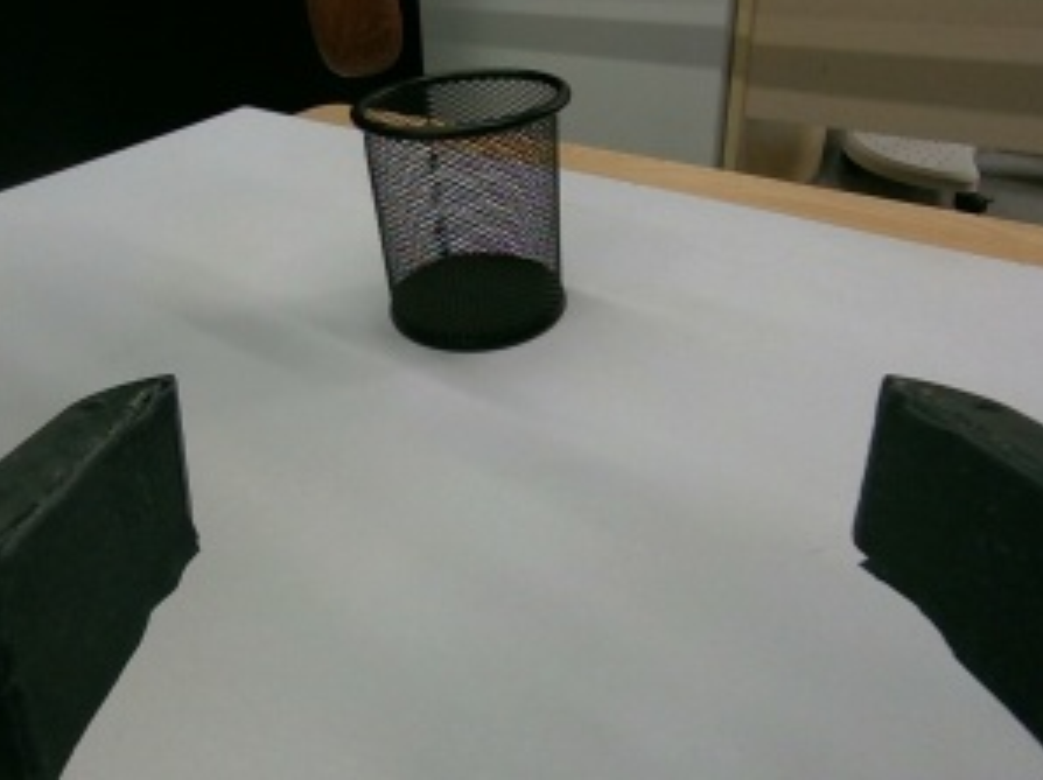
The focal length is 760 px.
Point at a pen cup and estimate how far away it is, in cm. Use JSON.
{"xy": [495, 232], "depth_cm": 30.5}
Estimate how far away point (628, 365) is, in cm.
31.1
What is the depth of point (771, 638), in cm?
20.2
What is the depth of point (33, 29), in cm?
100.8
